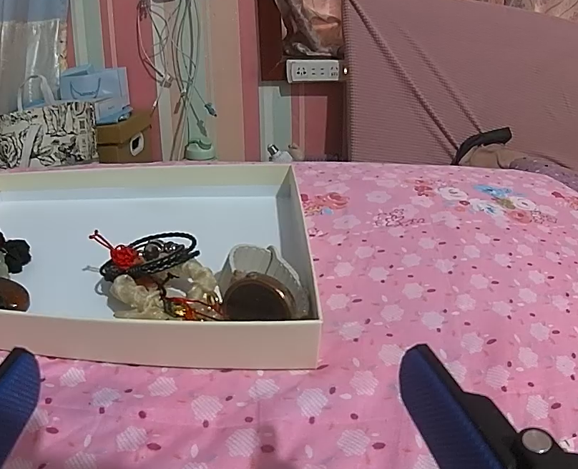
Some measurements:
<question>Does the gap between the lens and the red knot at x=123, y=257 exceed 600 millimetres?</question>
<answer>No.</answer>
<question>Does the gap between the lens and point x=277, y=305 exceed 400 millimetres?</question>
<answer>No.</answer>
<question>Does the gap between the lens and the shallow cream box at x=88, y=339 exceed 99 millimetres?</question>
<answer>Yes.</answer>
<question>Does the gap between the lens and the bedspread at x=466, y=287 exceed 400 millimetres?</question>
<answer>No.</answer>
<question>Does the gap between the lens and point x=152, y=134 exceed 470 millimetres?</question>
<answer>Yes.</answer>
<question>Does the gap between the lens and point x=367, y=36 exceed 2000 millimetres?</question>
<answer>No.</answer>
